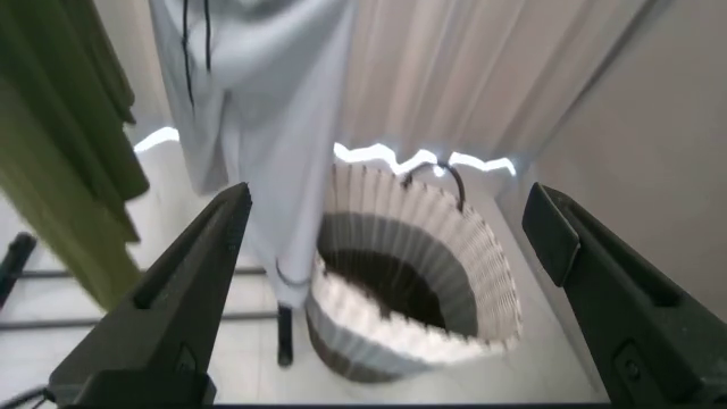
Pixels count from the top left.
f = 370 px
What's the depth to the spot at pixel (454, 86), in cm?
139.0 centimeters
Could you estimate how far the spot at pixel (537, 22) is from the camera, in cm?
124.9 centimeters
Is the camera more than 20 centimeters away from the spot at pixel (582, 228)?
No
From this vantage point, how far off is the spot at pixel (286, 244), in cm?
60.1 centimeters
For this image, determine the depth of the spot at pixel (59, 240). In cm, please.
42.9 centimeters
I need to know which of the spot at pixel (676, 30) and the spot at pixel (32, 382) is farther from the camera.
The spot at pixel (676, 30)
Give me the direct distance from the spot at pixel (537, 22) to the spot at pixel (32, 382). In cm, please.
176.5 centimeters
